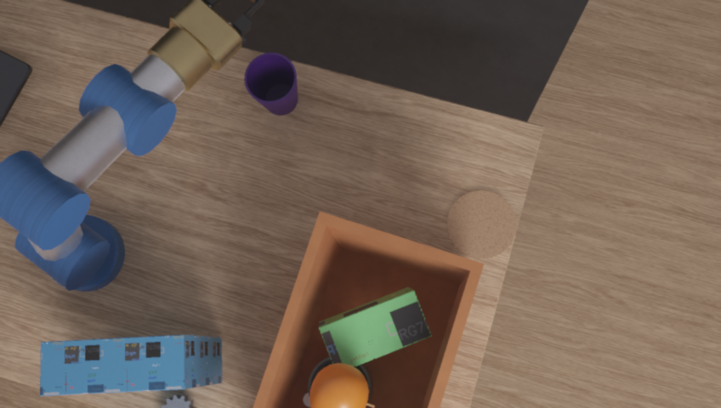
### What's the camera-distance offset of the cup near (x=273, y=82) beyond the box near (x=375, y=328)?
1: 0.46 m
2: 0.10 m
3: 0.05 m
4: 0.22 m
4

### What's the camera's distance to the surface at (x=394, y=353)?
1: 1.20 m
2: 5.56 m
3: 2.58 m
1

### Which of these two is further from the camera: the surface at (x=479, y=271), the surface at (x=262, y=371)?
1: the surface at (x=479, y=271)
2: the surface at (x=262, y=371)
2

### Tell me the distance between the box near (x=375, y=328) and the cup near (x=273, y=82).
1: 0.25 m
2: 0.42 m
2

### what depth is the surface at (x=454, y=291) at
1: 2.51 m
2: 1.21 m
2

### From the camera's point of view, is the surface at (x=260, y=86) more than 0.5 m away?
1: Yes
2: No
1

